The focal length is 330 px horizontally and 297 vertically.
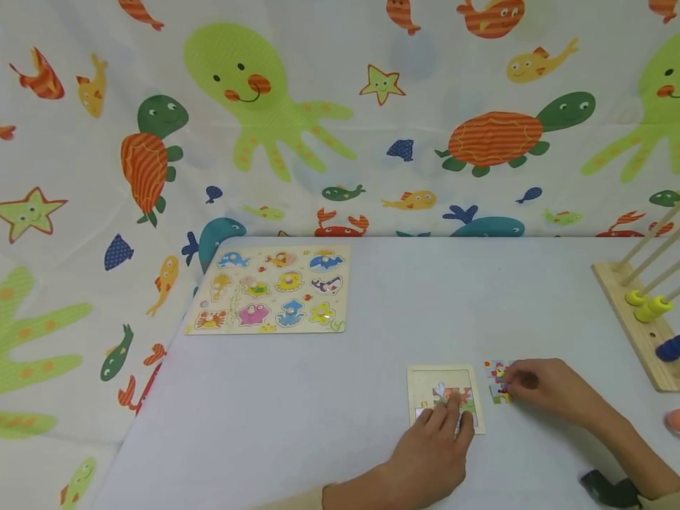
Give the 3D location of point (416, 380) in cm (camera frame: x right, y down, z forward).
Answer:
(12.4, 22.5, 52.2)

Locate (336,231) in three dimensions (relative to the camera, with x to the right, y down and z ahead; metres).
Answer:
(-0.006, -0.059, 0.760)

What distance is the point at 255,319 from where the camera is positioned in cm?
63.9

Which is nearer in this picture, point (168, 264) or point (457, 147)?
point (457, 147)

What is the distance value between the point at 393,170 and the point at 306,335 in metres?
0.364

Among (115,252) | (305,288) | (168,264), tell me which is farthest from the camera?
(305,288)

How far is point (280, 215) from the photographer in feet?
2.436

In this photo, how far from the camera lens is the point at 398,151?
55.5cm

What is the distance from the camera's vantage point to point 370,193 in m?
0.650

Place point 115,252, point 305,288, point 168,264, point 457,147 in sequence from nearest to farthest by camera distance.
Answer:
point 115,252 < point 457,147 < point 168,264 < point 305,288

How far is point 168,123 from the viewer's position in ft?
1.846

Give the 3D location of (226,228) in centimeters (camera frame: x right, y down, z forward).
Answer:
(-25.2, -6.7, 78.1)

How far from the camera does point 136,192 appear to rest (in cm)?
52.1

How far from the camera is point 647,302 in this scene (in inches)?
19.24

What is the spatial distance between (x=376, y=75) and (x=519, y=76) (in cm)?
19.6

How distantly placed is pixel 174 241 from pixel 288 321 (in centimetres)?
25.7

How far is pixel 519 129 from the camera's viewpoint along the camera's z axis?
493 mm

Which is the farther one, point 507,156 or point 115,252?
point 507,156

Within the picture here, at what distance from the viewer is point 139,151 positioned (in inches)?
21.81

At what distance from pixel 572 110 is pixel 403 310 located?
44.4 centimetres

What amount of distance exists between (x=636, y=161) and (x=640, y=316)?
0.292 metres

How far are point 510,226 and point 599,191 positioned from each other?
0.171 metres

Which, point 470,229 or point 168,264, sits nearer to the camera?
point 168,264
